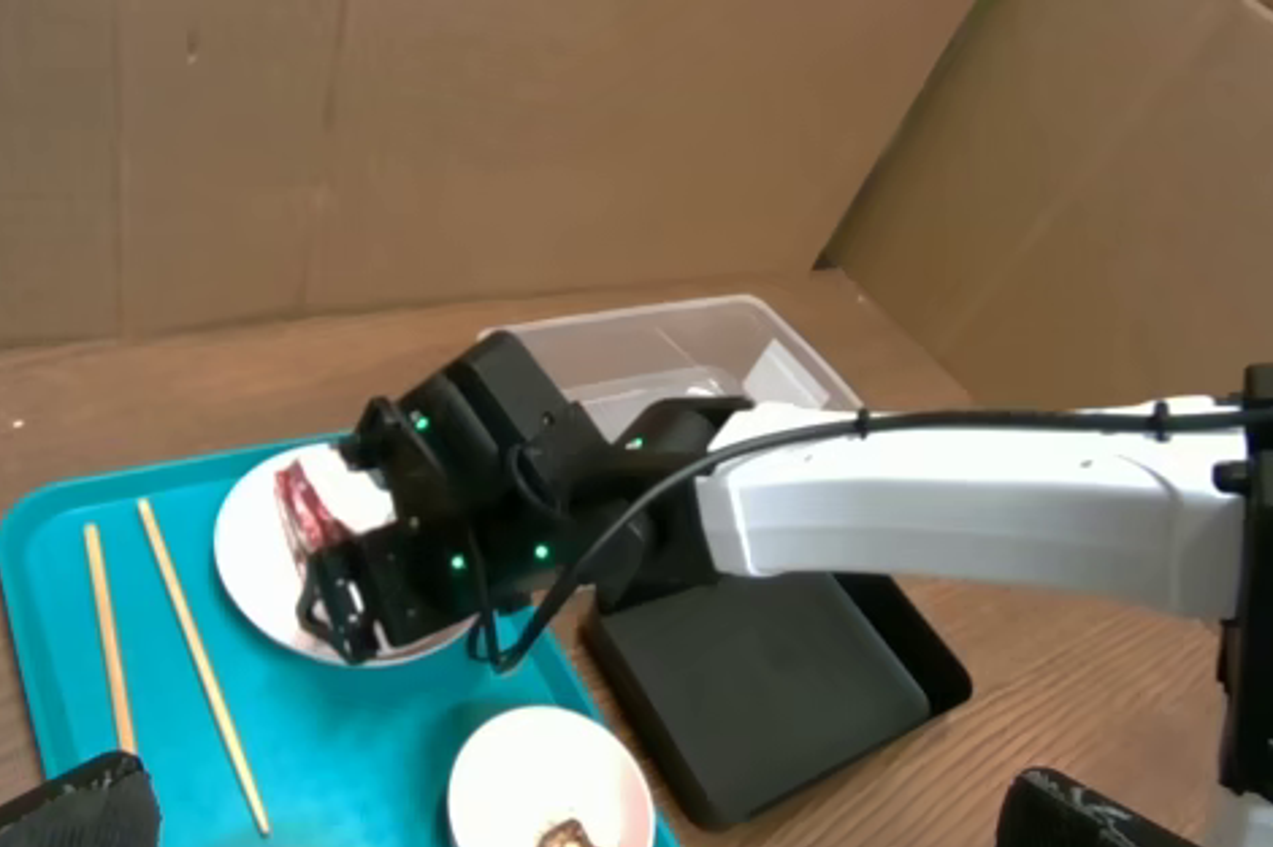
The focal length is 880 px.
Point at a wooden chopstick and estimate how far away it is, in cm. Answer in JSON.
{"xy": [147, 512], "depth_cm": 58.0}
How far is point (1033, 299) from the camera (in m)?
0.96
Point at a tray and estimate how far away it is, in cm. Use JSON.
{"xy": [350, 731], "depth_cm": 52.9}
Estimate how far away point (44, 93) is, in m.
0.53
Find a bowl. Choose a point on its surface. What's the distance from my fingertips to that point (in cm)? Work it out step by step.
Where the fingertips would meet: at (569, 799), depth ≈ 9.5 cm
Bowl: at (543, 772), depth ≈ 52.8 cm
Ahead = object depth - fingertip depth = 52.8 - 9.5 = 43.3 cm
Right of the fingertips ≈ -2.0 cm
Down from the fingertips ≈ 13.7 cm
Straight-line distance = √(ahead² + right² + down²) = √(43.3² + (-2.0)² + 13.7²) = 45.5 cm
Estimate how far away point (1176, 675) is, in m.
0.82
